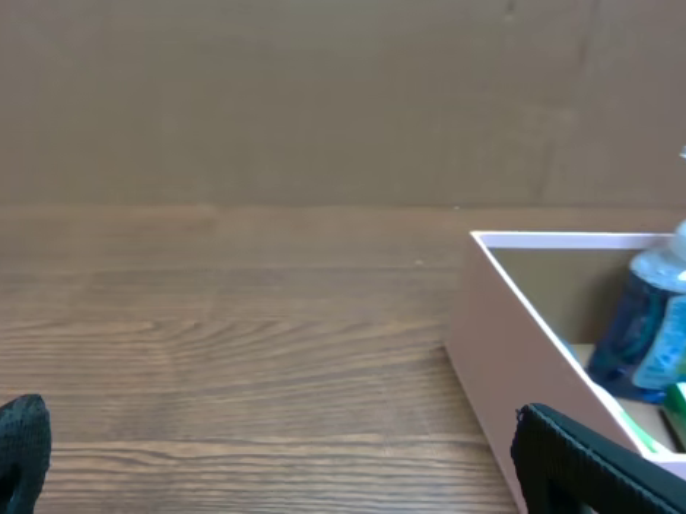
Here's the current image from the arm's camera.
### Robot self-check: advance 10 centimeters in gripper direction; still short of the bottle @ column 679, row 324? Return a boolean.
true

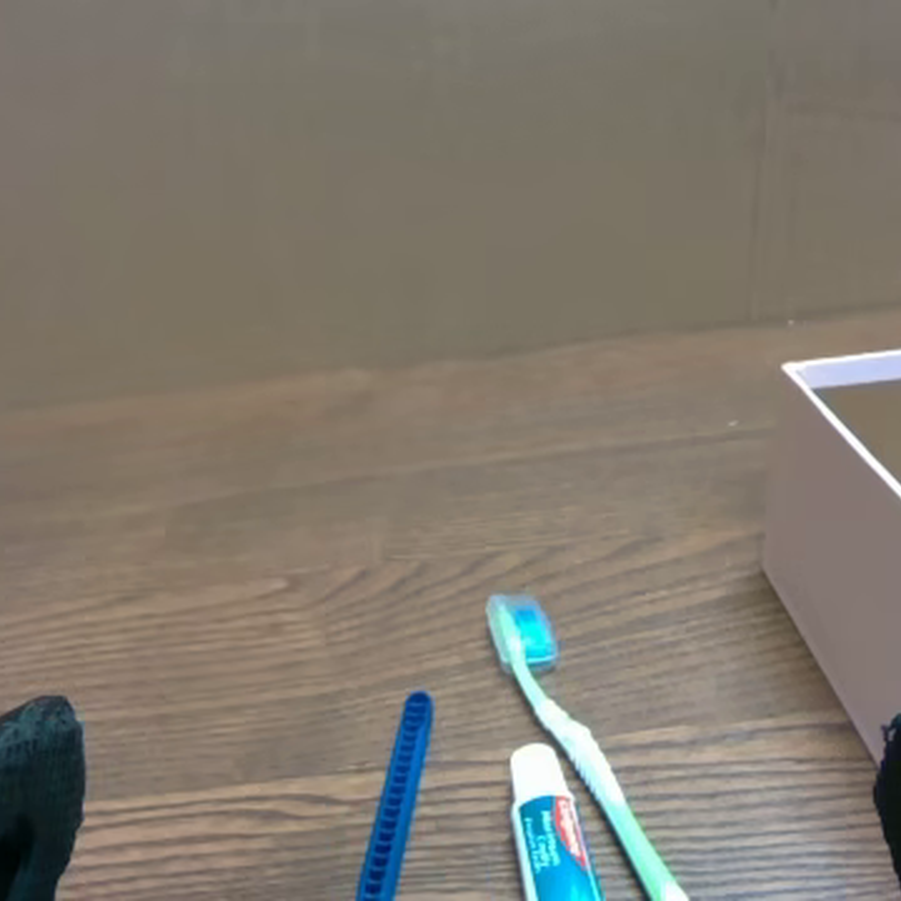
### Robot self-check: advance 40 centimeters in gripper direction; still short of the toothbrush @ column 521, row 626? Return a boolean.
false

